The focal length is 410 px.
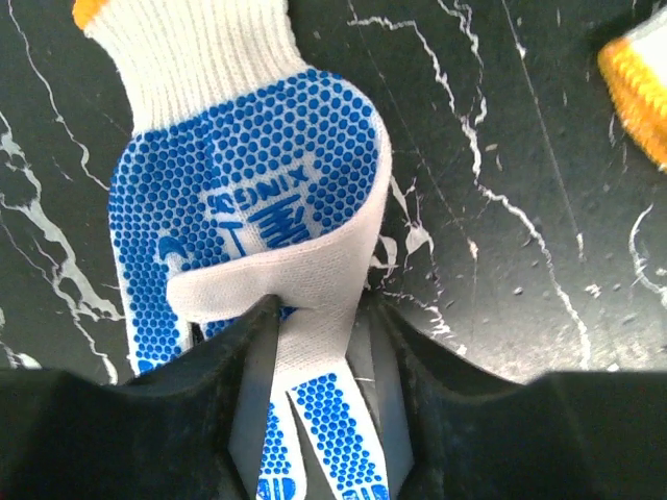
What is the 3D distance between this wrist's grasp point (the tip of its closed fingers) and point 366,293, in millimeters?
17

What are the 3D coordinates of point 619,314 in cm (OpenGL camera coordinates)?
(9.9, -2.0, -13.6)

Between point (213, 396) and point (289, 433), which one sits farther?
point (289, 433)

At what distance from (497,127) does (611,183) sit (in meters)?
0.04

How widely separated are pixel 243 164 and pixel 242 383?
8.3cm

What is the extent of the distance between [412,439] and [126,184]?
5.45 inches

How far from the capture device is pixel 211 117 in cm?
14.3

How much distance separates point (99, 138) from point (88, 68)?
26 millimetres

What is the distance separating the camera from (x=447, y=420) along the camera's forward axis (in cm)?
5.0

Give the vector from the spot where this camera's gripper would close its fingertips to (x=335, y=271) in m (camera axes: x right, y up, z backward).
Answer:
(0.004, 0.013, 0.012)

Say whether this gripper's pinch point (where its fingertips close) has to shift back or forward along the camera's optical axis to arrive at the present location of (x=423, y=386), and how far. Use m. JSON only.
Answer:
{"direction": "back", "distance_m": 0.082}

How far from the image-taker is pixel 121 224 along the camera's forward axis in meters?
0.16

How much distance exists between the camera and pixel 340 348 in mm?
153

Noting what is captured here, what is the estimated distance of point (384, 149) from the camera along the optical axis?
5.15 inches

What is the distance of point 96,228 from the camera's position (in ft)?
0.56

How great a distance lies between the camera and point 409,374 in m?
0.08

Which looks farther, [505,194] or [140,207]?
[140,207]

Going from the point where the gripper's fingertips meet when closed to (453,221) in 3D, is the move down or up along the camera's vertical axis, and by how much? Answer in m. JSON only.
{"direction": "up", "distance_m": 0.030}

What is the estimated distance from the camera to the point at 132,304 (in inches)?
6.79

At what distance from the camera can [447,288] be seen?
14.6cm

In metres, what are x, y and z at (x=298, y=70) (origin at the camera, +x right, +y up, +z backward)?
(-0.009, 0.060, -0.134)

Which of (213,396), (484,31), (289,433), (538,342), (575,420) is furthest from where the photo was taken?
(289,433)

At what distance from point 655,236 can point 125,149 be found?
7.29 inches

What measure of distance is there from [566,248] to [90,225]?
0.600 feet

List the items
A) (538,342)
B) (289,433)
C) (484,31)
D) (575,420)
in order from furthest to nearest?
(289,433)
(538,342)
(484,31)
(575,420)

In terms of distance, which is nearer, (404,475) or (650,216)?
(404,475)

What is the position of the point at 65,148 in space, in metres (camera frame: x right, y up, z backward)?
(-0.106, 0.043, -0.164)
